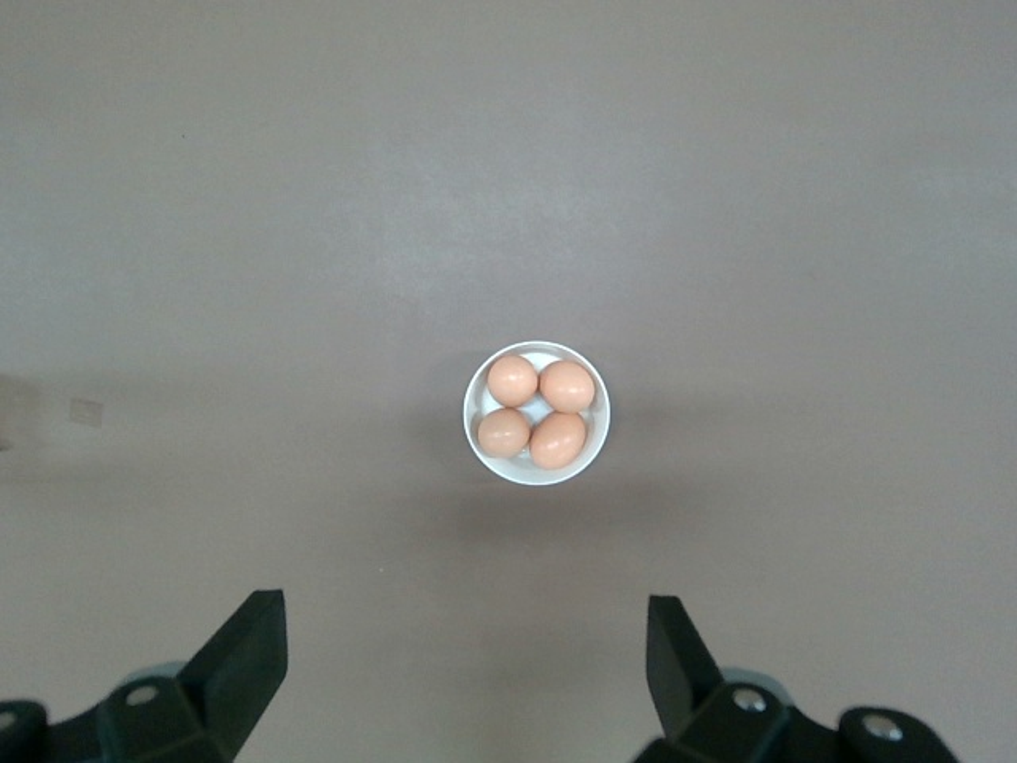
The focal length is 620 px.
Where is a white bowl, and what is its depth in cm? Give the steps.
Pixel: (520, 469)
Endpoints: (463, 413), (609, 413)
Size in the image = 609 - 463 = 146 px
Physical size ~ 12.1 cm
Depth = focal length * physical size / size in the image = 620 * 12.1 / 146 = 51.4 cm
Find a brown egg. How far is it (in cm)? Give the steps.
Pixel: (556, 444)
Endpoints: (557, 412), (557, 468)
Size in the image = 468 - 412 = 56 px
Physical size ~ 4.6 cm
Depth = focal length * physical size / size in the image = 620 * 4.6 / 56 = 50.9 cm
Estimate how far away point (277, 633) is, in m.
0.14
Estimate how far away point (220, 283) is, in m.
0.54
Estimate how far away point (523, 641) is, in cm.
57.6
